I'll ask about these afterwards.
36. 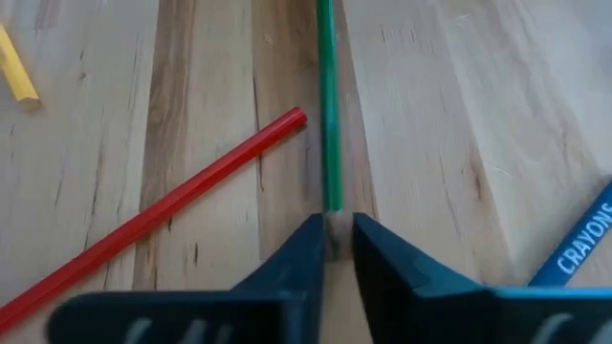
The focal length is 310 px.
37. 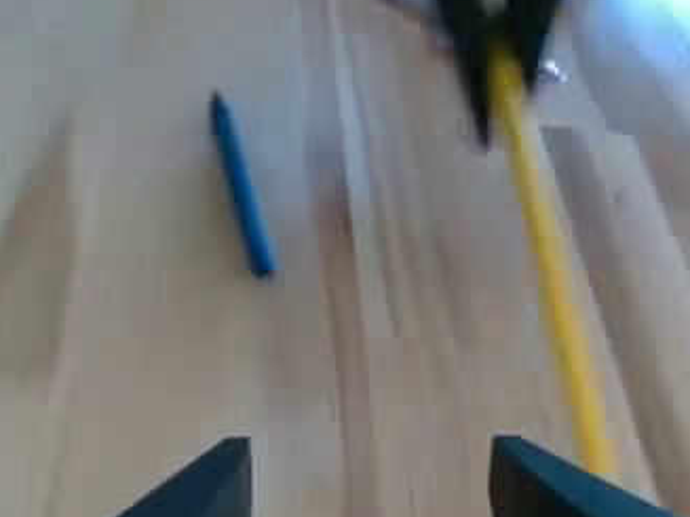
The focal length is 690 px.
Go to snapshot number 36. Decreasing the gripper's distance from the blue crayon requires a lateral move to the right.
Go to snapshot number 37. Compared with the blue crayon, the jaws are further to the right in the image.
